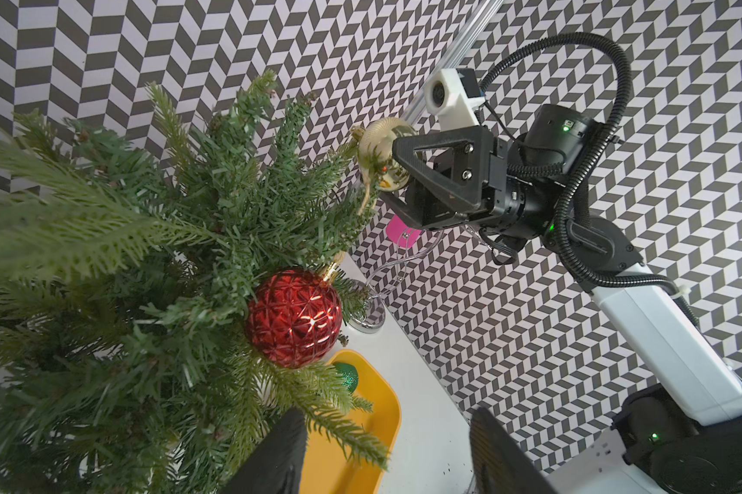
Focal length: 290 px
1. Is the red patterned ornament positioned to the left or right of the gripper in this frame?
left
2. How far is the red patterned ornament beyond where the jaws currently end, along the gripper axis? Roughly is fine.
56 millimeters
